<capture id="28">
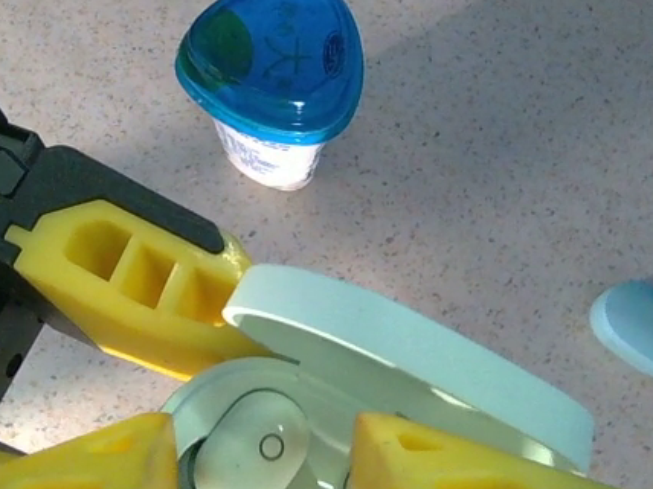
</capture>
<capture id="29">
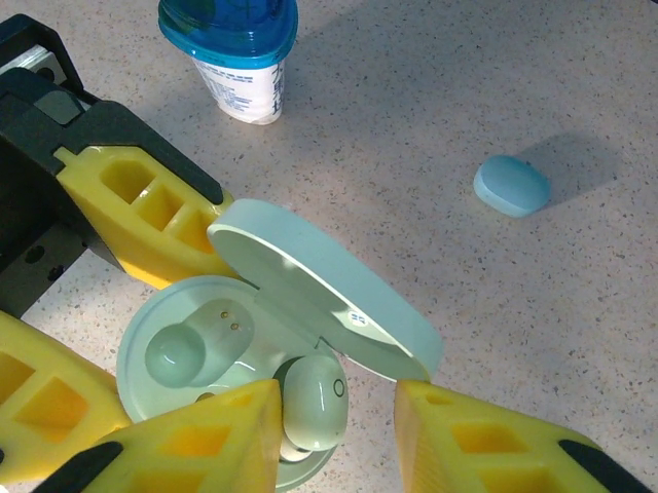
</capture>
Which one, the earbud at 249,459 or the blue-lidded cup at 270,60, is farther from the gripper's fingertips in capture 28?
the blue-lidded cup

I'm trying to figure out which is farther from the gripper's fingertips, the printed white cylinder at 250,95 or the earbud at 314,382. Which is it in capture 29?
the printed white cylinder

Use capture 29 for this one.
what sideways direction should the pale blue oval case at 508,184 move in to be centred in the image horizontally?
left

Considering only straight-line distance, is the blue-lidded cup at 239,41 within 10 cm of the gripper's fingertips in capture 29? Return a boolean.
false

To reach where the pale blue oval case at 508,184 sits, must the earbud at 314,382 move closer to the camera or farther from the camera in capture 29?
farther

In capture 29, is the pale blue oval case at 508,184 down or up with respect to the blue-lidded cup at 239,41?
down

